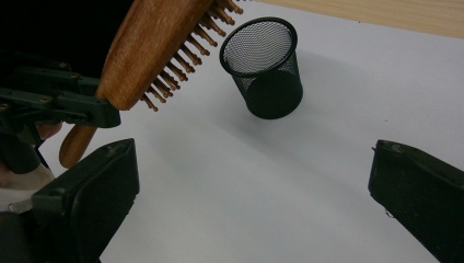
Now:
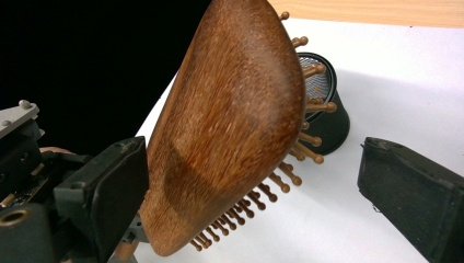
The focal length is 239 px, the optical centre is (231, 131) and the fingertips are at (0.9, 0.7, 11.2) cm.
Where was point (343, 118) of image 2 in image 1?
[298, 85]
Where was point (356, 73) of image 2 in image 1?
[314, 53]
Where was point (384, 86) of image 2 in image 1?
[340, 67]
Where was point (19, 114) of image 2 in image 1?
out of view
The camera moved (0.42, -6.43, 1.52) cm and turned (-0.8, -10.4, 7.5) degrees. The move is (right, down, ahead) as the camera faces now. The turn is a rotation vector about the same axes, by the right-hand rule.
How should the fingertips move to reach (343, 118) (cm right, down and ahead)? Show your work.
Same point in image 1: (298, 85)
Lens distortion: small
Without the rotation = (298, 85) rotated by (0.8, 10.4, -7.5) degrees = (341, 66)
Parallax in y = 66 - 118 = -52 px
Pixels from centre = 66 - 131 = -65 px
Depth = (focal length · move down - pixels from centre · move ahead) / parallax = (239 · (-6.43) - (-65) · 1.52) / (-52) = (-1536.77 - (-98.8)) / (-52) = -1437.97 / (-52) = 27.7 cm
Right of the camera = (x - centre x) · depth / focal length = (343 - 231) · 27.7 / 239 = 13.0 cm
Down from the camera = (y - centre y) · depth / focal length = (118 - 131) · 27.7 / 239 = -1.5 cm
Offset = (right, down, depth) - fingertips = (13.0, -1.5, 27.7) - (0.9, 0.7, 11.2) = (12.1, -2.2, 16.5) cm
Would closing now pinch that exact spot? no
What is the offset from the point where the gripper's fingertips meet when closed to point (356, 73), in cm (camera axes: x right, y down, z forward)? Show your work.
Same point in image 1: (314, 53)
Lens distortion: small
Without the rotation = (314, 53) rotated by (0.8, 10.4, -7.5) degrees = (354, 29)
Parallax in y = 29 - 73 = -44 px
Pixels from centre = 29 - 131 = -102 px
Depth = (focal length · move down - pixels from centre · move ahead) / parallax = (239 · (-6.43) - (-102) · 1.52) / (-44) = (-1536.77 - (-155.04)) / (-44) = -1381.73 / (-44) = 31.4 cm
Right of the camera = (x - centre x) · depth / focal length = (356 - 231) · 31.4 / 239 = 16.4 cm
Down from the camera = (y - centre y) · depth / focal length = (73 - 131) · 31.4 / 239 = -7.6 cm
Offset = (right, down, depth) - fingertips = (16.4, -7.6, 31.4) - (0.9, 0.7, 11.2) = (15.5, -8.3, 20.2) cm
Would closing now pinch that exact spot? no
